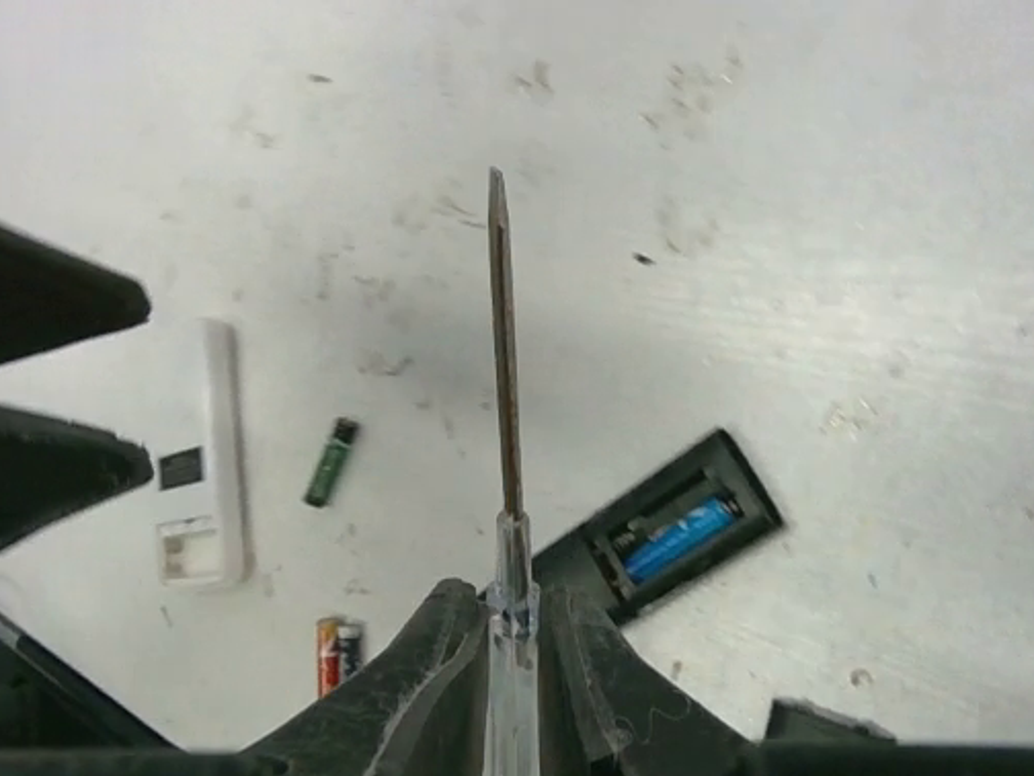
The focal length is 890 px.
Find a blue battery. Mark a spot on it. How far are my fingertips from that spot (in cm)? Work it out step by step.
Where the fingertips would meet: at (510, 600), depth ≈ 14.9 cm
Blue battery: at (706, 518), depth ≈ 29.5 cm
Ahead = object depth - fingertip depth = 29.5 - 14.9 = 14.6 cm
Right of the fingertips ≈ 6.2 cm
Down from the fingertips ≈ -0.9 cm
Straight-line distance = √(ahead² + right² + down²) = √(14.6² + 6.2² + (-0.9)²) = 15.9 cm
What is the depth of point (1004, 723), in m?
0.257
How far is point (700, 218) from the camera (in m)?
0.309
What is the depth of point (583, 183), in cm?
33.5
